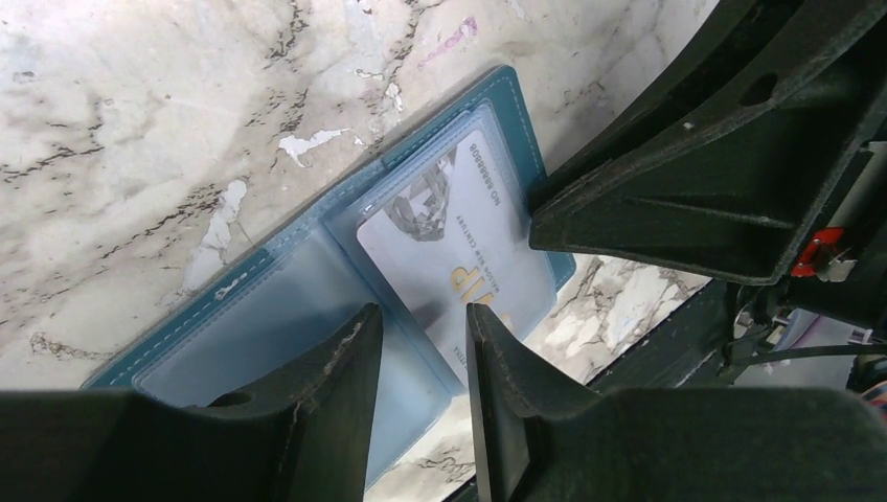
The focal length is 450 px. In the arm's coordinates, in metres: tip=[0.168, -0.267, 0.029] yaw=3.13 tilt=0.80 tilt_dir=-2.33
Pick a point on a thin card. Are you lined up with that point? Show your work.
Thin card: pixel (441, 240)
Spot straight below the gripper: (417, 307)
Error right in the picture ≈ 0.010 m
Error up in the picture ≈ 0.022 m
Picture right, in the arm's axes = (cos(yaw), sin(yaw)) = (cos(3.13), sin(3.13)) = (-1.000, 0.012)
Picture up, in the arm's axes = (-sin(yaw), cos(yaw)) = (-0.012, -1.000)
Move = error right × picture right + error up × picture up = 0.010 × (-1.000, 0.012) + 0.022 × (-0.012, -1.000) = (-0.010, -0.022) m
New position = tip + move = (0.168, -0.267) + (-0.010, -0.022) = (0.158, -0.289) m
Distance to move = √((-0.010)² + (-0.022)²) = 0.024 m
Lined up (within 0.02 m)? 0.024 ≥ 0.02, so no
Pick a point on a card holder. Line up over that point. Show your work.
Card holder: pixel (294, 290)
Spot straight below the gripper: (417, 307)
Error right in the picture ≈ -0.037 m
Error up in the picture ≈ 0.012 m
Picture right, in the arm's axes = (cos(yaw), sin(yaw)) = (cos(3.13), sin(3.13)) = (-1.000, 0.012)
Picture up, in the arm's axes = (-sin(yaw), cos(yaw)) = (-0.012, -1.000)
Move = error right × picture right + error up × picture up = -0.037 × (-1.000, 0.012) + 0.012 × (-0.012, -1.000) = (0.037, -0.012) m
New position = tip + move = (0.168, -0.267) + (0.037, -0.012) = (0.205, -0.279) m
Distance to move = √(0.037² + (-0.012)²) = 0.039 m
Already lined up (within 0.02 m)? 0.039 ≥ 0.02, so no
